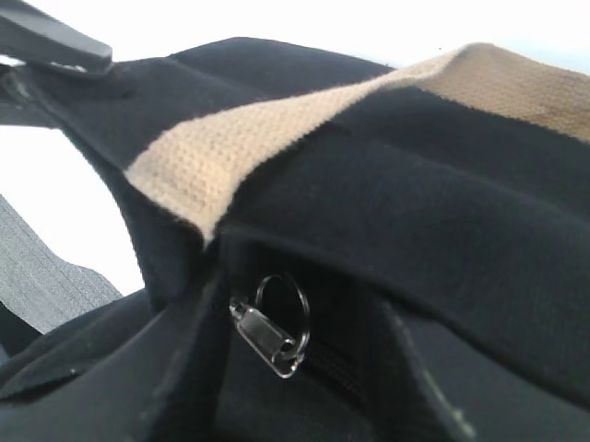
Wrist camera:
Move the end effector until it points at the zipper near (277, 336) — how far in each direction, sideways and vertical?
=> Left by 0.004m, then down by 0.002m
